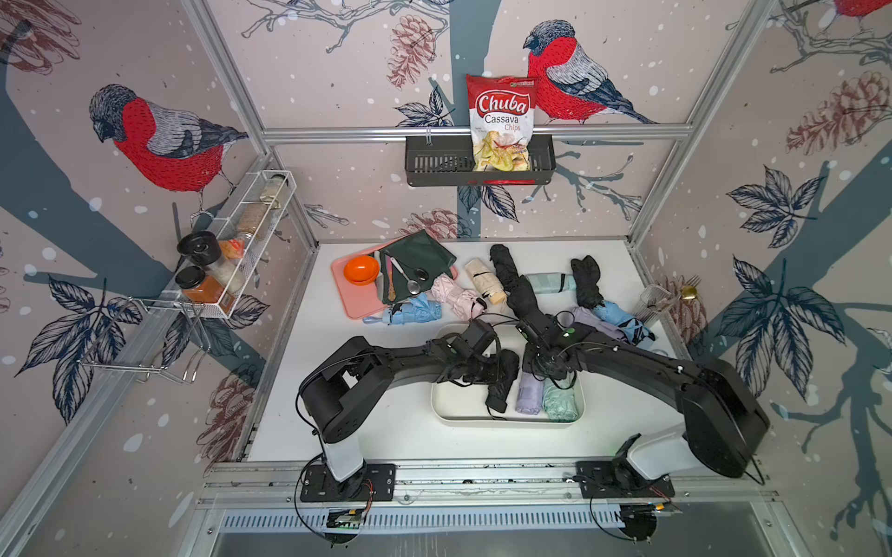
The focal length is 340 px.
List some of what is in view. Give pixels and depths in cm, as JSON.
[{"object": "metal spoon", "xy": [413, 287], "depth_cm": 110.0}, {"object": "beige folded umbrella", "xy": [483, 280], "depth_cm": 106.7}, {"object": "orange bowl", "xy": [360, 270], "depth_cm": 109.0}, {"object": "red cassava chips bag", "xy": [502, 123], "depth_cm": 84.0}, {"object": "orange spice jar", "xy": [209, 289], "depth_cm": 62.8}]
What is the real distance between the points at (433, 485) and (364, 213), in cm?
85.9
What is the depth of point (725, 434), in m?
0.43
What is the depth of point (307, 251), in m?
1.27
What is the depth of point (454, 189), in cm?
112.9
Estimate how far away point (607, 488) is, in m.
0.73
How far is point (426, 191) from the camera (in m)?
1.14
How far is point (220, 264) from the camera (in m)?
0.66
